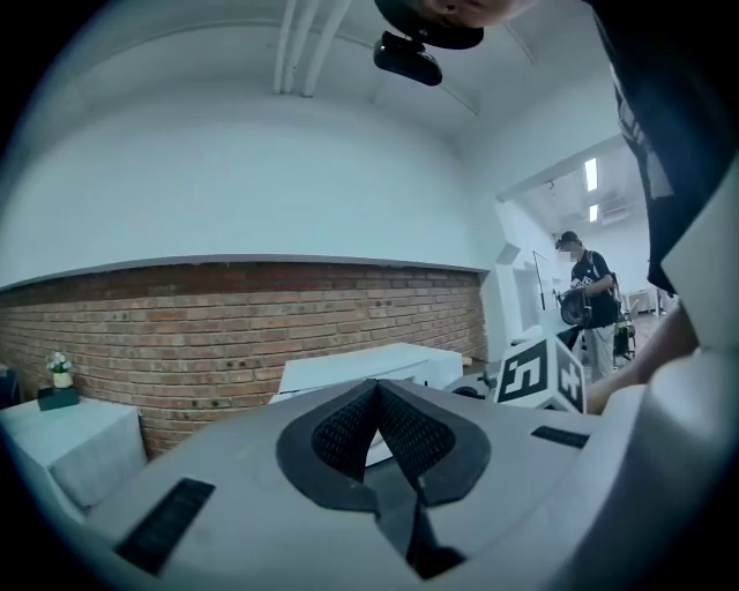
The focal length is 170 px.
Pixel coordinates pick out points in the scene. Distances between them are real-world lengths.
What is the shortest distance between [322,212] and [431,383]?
81.3cm

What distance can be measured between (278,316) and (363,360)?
493 mm

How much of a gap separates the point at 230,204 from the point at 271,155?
35.6 centimetres

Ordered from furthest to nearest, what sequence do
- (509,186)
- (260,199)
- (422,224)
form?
(509,186)
(422,224)
(260,199)

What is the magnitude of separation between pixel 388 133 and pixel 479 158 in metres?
1.026

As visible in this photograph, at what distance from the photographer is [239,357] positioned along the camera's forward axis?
635 mm

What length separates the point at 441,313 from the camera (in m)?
1.193

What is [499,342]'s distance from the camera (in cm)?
131.9

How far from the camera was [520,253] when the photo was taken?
6.149 ft

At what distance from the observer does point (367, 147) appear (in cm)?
96.4

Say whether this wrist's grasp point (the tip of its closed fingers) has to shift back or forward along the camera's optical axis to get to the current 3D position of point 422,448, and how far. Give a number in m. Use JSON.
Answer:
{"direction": "back", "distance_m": 0.046}

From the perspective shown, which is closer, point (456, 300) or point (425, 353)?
point (425, 353)

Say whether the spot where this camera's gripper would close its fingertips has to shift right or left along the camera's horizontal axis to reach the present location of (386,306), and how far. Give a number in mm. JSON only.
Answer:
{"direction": "right", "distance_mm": 71}

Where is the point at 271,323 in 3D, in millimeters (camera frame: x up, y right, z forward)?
(-129, -455, 722)

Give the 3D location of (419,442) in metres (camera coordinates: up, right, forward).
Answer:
(-0.070, 0.022, 0.067)

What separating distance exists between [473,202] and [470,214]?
20.6 cm

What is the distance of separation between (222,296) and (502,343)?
1967 millimetres

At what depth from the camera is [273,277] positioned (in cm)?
75.1

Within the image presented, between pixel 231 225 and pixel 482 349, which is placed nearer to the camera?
pixel 231 225

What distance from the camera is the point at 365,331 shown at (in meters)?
0.919

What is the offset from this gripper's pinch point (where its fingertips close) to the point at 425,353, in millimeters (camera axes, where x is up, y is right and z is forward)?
(-113, 142, 361)

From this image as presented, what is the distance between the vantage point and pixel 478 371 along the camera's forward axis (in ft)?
2.707

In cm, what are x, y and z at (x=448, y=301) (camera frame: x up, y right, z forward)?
(-4.8, 56.9, 124.7)

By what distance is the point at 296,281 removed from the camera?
0.797 m

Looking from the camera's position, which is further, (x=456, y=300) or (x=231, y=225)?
(x=456, y=300)

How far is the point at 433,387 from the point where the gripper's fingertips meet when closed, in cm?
37.3

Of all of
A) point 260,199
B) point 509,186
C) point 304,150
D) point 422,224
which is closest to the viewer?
point 260,199
